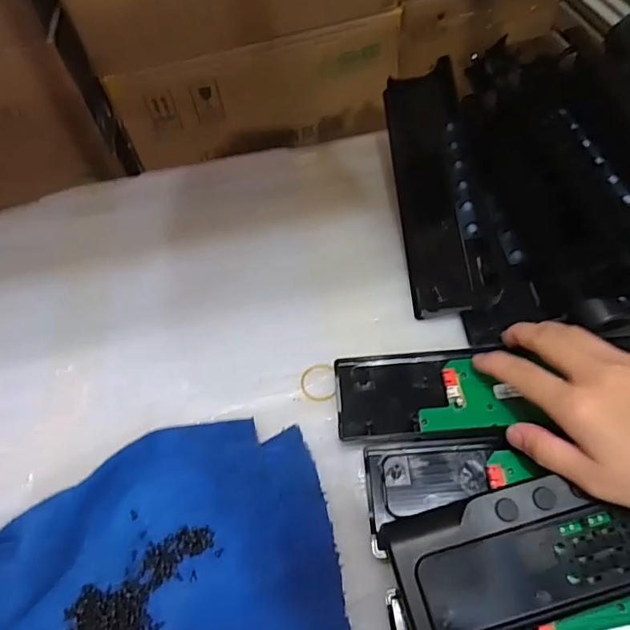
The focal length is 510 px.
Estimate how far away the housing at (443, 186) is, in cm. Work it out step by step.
Opposite edges: (413, 77), (461, 311)
Real span: about 20.5 cm
Apparent span = sqrt((461 - 413)^2 + (311 - 77)^2) = 239 px
Distance = focal length * real span / apparent span = 510 * 20.5 / 239 = 43.7 cm
